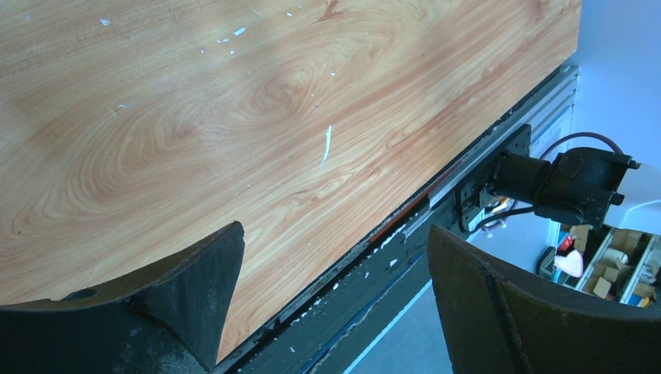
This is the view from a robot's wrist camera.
Question: Looking at this photo, is the spot at pixel (326,264) or the spot at pixel (629,65) farther from where the picture was taken?
(A) the spot at pixel (629,65)
(B) the spot at pixel (326,264)
Answer: (A)

Question: what depth is the spot at pixel (487,346) at
(A) 16.9 centimetres
(B) 9.0 centimetres
(C) 32.0 centimetres
(D) 4.7 centimetres
Answer: (B)

Question: is the spot at pixel (177,154) closer than 10 centimetres to the camera
(A) No
(B) Yes
Answer: (A)

Question: How far is the spot at pixel (369,126) from me, looking through this camera?
(A) 54.1 centimetres
(B) 30.3 centimetres
Answer: (B)

Question: Which is closer to where the photo was taken from, the spot at pixel (109,145) or the spot at pixel (373,206)?
(A) the spot at pixel (109,145)
(B) the spot at pixel (373,206)
Answer: (A)

